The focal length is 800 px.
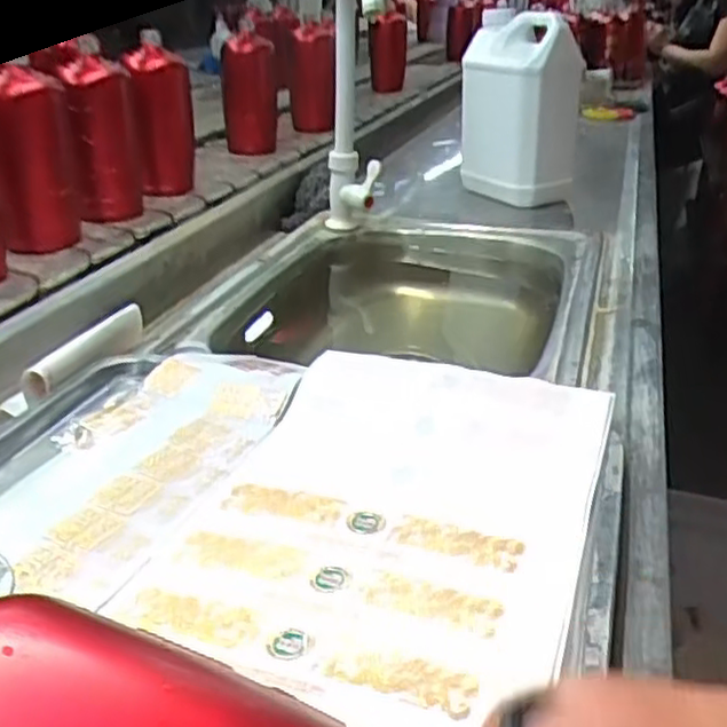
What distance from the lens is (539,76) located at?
3.421 feet

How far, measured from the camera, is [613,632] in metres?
0.339

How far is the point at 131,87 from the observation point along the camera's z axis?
3.033 ft

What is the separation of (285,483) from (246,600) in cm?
10.0

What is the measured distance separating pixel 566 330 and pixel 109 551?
409 millimetres

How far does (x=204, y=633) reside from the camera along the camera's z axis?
37.7 cm

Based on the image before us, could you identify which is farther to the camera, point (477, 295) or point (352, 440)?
point (477, 295)

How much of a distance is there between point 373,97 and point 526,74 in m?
1.344

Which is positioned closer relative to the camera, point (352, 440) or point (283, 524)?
point (283, 524)

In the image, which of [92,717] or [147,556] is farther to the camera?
[147,556]

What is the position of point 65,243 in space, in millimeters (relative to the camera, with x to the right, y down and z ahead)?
(-314, -127, 840)

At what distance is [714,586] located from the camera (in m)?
1.163

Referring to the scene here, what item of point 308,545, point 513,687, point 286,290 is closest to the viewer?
point 513,687

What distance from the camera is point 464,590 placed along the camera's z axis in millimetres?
391

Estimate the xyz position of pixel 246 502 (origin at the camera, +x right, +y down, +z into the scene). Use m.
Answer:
(-0.069, 0.082, 0.470)

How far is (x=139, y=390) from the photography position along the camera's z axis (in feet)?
1.902

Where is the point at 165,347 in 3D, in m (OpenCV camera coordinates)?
(-0.167, -0.013, 0.671)

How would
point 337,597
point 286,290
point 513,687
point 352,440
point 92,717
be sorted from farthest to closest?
point 286,290
point 352,440
point 337,597
point 513,687
point 92,717

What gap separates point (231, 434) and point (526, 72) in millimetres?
704

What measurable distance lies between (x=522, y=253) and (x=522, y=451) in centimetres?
48.9

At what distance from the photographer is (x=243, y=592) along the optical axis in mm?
395

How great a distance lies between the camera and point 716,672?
3.761 feet

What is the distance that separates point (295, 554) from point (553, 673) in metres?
0.149
